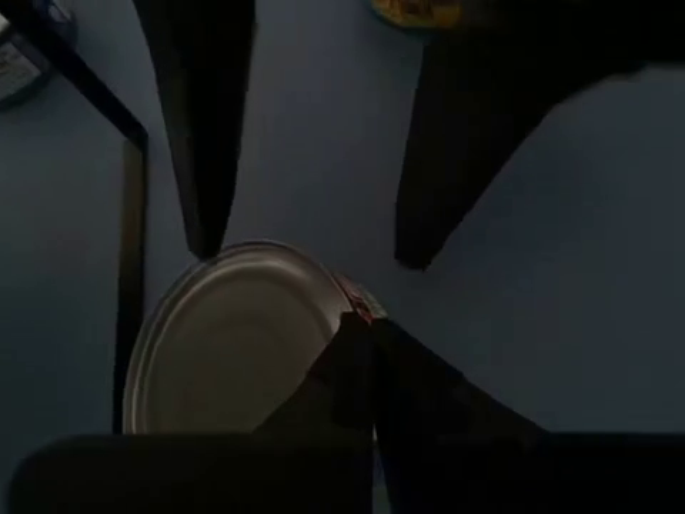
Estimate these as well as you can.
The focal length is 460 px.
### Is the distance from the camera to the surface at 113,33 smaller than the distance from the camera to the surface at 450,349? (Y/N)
N

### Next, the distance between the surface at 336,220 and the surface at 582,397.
0.108 m

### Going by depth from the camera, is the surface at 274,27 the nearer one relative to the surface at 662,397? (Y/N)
N

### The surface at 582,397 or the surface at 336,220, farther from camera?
The surface at 336,220

